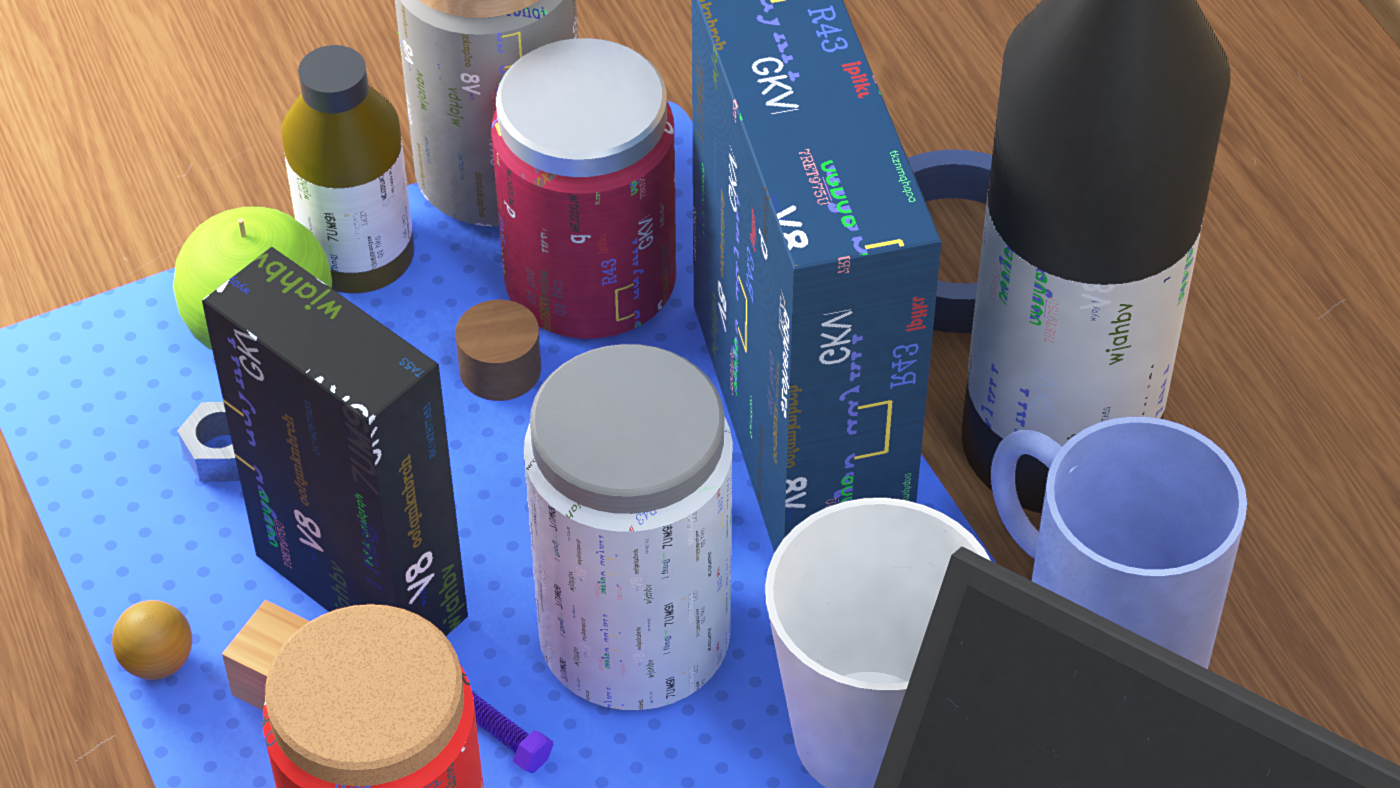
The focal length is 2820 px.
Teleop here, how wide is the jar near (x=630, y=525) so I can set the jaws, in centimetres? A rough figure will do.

8cm.

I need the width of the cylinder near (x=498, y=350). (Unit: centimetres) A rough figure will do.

4cm.

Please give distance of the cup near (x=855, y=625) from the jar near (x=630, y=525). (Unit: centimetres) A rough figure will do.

14cm.

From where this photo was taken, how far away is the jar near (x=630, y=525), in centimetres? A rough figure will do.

108cm.

